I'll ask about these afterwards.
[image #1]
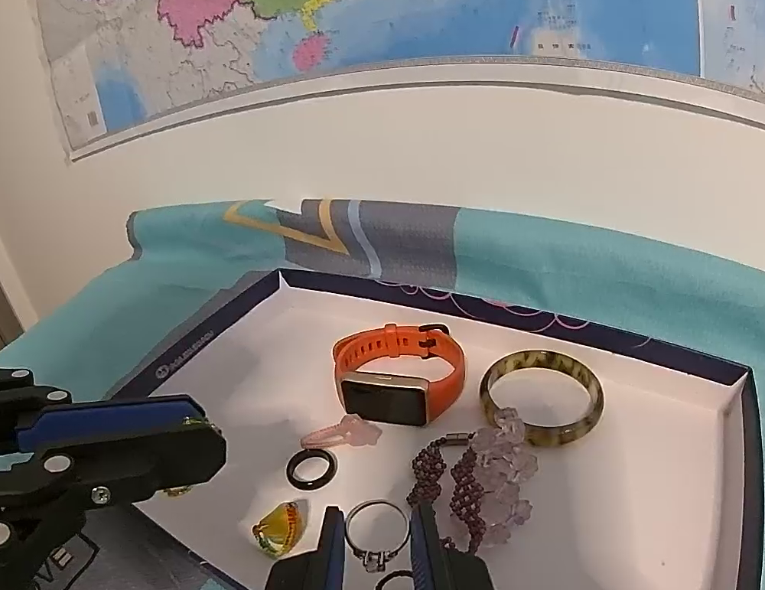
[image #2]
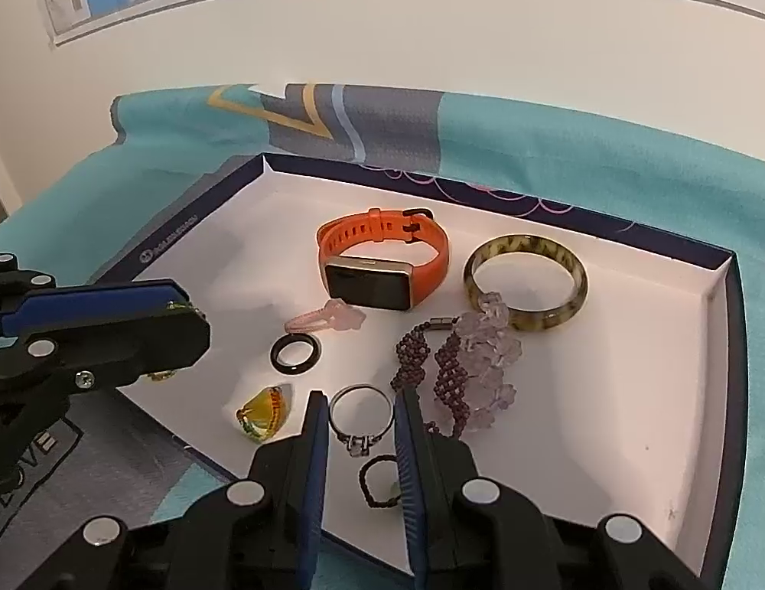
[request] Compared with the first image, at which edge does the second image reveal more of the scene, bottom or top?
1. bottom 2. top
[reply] 1
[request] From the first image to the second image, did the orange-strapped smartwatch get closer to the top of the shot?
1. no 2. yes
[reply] 2
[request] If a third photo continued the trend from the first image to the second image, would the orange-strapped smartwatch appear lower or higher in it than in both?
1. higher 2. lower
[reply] 1
